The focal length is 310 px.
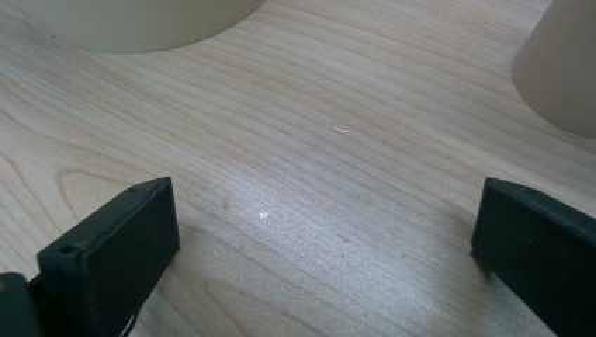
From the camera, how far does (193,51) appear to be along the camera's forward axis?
134 millimetres

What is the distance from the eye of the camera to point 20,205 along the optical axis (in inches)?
4.02

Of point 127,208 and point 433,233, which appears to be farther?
point 433,233

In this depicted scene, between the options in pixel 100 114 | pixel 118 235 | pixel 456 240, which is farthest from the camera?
pixel 100 114

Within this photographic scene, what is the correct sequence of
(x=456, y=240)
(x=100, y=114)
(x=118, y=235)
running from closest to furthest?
(x=118, y=235), (x=456, y=240), (x=100, y=114)

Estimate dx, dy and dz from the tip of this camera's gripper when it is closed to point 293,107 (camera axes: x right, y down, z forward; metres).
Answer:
(-0.010, -0.033, 0.008)

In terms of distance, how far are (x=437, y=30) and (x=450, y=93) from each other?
1.47 inches

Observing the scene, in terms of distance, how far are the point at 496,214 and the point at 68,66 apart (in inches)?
6.61

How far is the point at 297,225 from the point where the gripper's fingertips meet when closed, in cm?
1.9

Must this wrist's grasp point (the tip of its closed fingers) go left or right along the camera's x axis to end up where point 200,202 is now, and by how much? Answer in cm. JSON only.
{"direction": "left", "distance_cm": 4.1}

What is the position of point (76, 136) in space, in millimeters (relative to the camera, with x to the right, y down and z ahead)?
(-83, -12, 115)

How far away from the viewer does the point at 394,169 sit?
108mm

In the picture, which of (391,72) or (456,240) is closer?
(456,240)

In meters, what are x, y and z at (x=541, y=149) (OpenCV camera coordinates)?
(0.090, -0.007, 0.111)

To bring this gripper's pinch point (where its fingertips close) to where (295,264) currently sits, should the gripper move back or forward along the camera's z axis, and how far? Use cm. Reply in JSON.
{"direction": "back", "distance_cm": 1.9}

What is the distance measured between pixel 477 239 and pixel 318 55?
94mm

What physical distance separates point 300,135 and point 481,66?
8.5cm

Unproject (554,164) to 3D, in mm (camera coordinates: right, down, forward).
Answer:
(93, -2, 109)

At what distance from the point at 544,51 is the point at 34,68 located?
0.666 feet

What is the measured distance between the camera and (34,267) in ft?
0.305

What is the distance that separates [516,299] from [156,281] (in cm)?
10.1

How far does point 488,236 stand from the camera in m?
0.079

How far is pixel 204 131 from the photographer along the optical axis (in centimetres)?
11.6

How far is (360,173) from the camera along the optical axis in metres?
0.108

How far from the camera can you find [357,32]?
139 mm

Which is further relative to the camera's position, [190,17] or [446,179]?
[190,17]

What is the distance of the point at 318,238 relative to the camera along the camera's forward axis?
97 mm
